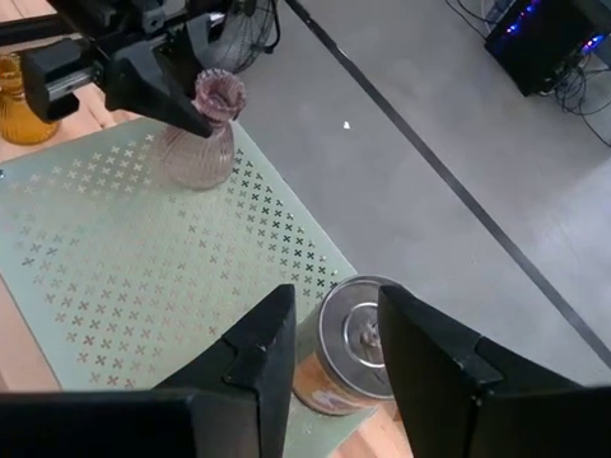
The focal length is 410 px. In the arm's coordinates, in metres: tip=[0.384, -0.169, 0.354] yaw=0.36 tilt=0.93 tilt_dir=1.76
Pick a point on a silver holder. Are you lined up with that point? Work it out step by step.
Silver holder: at (350, 346)
Where the gripper would land, going straight down: (249, 411)
Offset right in the image ≈ 0.047 m
Offset up in the image ≈ 0.025 m
Image right, in the arm's axes = (cos(yaw), sin(yaw)) = (cos(0.36), sin(0.36)) = (0.936, 0.352)
Image up, in the arm's axes = (-sin(yaw), cos(yaw)) = (-0.352, 0.936)
Move = offset right × image right + offset up × image up = 0.047 × (0.936, 0.352) + 0.025 × (-0.352, 0.936) = (0.035, 0.040) m
Target = tip + move = (0.384, -0.169) + (0.035, 0.040) = (0.419, -0.129) m
Distance to move = √(0.035² + 0.040²) = 0.053 m
Lined up (within 0.02 m)? 0.053 ≥ 0.02, so no
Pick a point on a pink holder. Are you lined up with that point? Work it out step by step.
Pink holder: at (199, 162)
Where the gripper would land, going straight down: (249, 411)
Offset right in the image ≈ -0.059 m
Offset up in the image ≈ 0.176 m
Image right, in the arm's axes = (cos(yaw), sin(yaw)) = (cos(0.36), sin(0.36)) = (0.936, 0.352)
Image up, in the arm's axes = (-sin(yaw), cos(yaw)) = (-0.352, 0.936)
Move = offset right × image right + offset up × image up = -0.059 × (0.936, 0.352) + 0.176 × (-0.352, 0.936) = (-0.117, 0.144) m
Target = tip + move = (0.384, -0.169) + (-0.117, 0.144) = (0.267, -0.025) m
Distance to move = √((-0.117)² + 0.144²) = 0.186 m
Lined up (within 0.02 m)? 0.186 ≥ 0.02, so no
